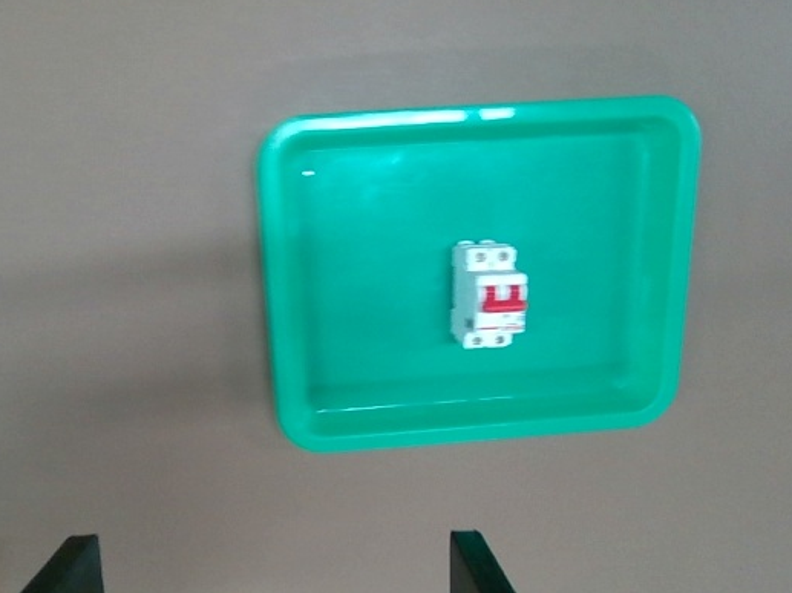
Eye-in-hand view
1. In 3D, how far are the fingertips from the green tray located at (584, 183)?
About 17 in straight-line.
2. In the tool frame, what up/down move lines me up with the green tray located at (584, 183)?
Move 5 in up.
